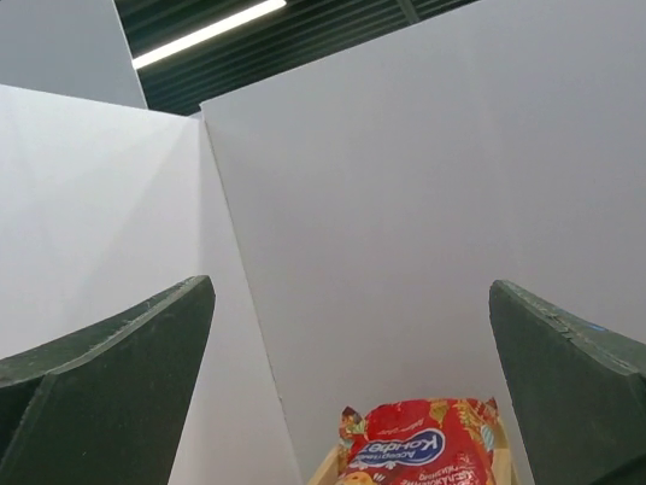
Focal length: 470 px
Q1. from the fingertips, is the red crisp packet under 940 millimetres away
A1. Yep.

